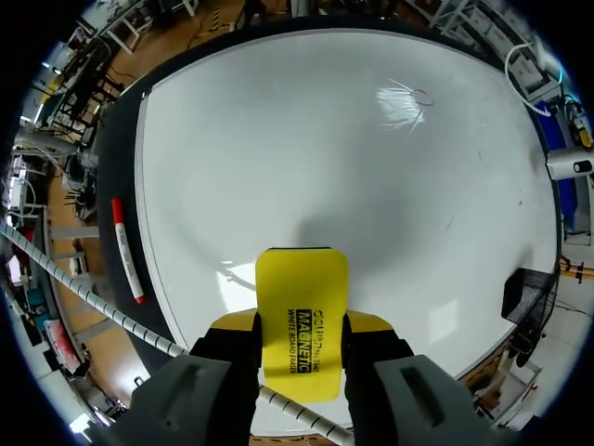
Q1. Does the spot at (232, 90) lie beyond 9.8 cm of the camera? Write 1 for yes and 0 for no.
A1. 1

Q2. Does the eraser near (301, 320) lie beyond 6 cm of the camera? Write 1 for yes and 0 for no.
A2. 1

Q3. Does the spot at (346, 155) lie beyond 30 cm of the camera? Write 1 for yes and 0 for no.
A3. 0

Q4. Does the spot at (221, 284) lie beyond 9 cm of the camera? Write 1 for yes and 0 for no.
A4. 1

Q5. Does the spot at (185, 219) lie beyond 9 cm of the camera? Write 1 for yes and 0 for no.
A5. 1

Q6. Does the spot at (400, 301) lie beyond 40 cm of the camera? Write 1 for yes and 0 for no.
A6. 0

